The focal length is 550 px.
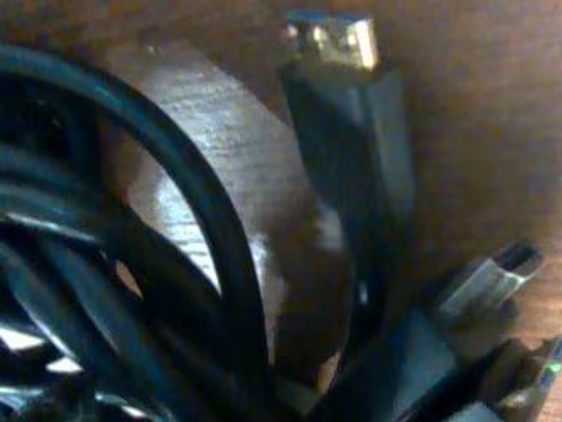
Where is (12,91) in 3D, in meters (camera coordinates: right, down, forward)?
(-0.039, -0.017, 0.080)

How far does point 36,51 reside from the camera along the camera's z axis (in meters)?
0.071

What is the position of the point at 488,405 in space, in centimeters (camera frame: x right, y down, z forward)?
(2.3, 2.2, 6.1)

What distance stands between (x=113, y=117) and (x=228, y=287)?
27mm

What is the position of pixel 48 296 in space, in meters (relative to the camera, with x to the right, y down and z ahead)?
(-0.028, 0.010, 0.065)

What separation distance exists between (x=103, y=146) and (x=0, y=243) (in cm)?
3.5

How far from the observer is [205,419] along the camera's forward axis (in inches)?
2.55

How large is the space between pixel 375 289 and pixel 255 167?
0.096 ft

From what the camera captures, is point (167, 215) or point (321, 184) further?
point (167, 215)

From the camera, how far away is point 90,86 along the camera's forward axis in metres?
0.071

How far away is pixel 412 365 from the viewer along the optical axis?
63mm

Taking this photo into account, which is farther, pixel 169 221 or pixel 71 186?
pixel 169 221

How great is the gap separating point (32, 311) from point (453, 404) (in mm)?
51

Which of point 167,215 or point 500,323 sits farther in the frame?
point 167,215

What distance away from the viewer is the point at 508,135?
70 mm

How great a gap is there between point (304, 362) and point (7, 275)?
63 millimetres

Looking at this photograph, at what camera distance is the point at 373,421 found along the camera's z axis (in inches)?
2.64

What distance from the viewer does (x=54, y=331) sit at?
2.56 inches

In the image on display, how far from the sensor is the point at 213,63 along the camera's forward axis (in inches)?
3.20

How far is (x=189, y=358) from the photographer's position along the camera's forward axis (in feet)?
0.220
